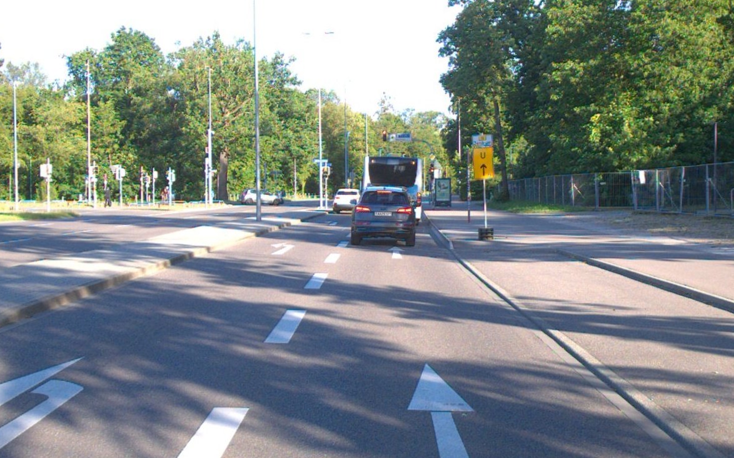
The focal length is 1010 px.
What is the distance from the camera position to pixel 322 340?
10.8 m

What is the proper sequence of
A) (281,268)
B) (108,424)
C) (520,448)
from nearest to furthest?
1. (520,448)
2. (108,424)
3. (281,268)

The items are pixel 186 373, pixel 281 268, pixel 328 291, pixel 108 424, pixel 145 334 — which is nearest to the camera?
pixel 108 424

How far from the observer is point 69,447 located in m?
6.26

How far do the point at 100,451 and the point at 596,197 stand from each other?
1974 inches

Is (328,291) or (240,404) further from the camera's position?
(328,291)

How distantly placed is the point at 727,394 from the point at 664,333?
3.21 m

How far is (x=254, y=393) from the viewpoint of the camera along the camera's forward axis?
793cm

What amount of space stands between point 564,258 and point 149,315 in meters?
12.4

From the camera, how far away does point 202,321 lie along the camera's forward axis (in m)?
12.1

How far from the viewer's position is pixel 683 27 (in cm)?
5409

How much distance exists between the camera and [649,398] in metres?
7.75

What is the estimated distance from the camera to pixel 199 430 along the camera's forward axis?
265 inches

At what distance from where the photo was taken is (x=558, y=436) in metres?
6.68

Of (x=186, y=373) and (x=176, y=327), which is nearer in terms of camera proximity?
(x=186, y=373)

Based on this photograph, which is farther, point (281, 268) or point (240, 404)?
point (281, 268)

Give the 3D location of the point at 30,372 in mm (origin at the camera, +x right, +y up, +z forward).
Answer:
(-2873, -1171, 8748)

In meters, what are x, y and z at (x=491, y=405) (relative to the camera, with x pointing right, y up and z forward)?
(0.93, -1.25, 7.52)

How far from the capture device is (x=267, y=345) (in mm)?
10414

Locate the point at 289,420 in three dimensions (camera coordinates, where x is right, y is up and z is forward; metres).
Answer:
(-0.53, -1.26, 7.02)

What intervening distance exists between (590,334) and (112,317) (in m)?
5.71

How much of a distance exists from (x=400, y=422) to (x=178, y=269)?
13296 millimetres

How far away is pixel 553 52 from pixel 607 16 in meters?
9.37
